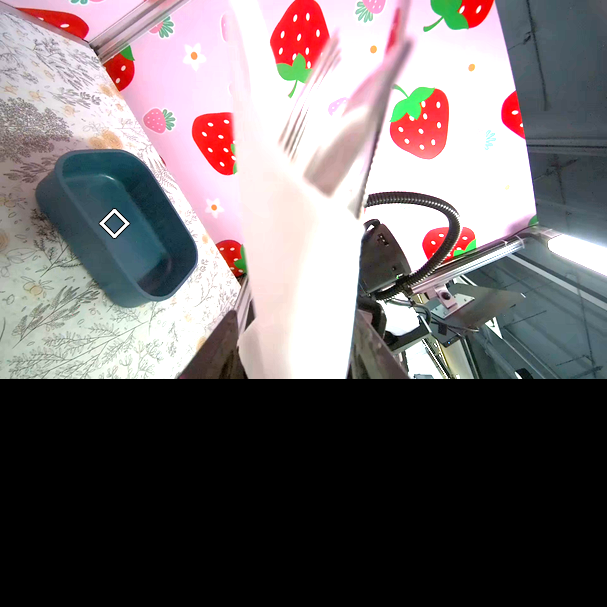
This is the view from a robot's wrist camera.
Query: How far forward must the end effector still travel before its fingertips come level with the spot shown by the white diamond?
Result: around 26.2 cm
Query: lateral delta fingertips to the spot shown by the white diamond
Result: left by 31.6 cm
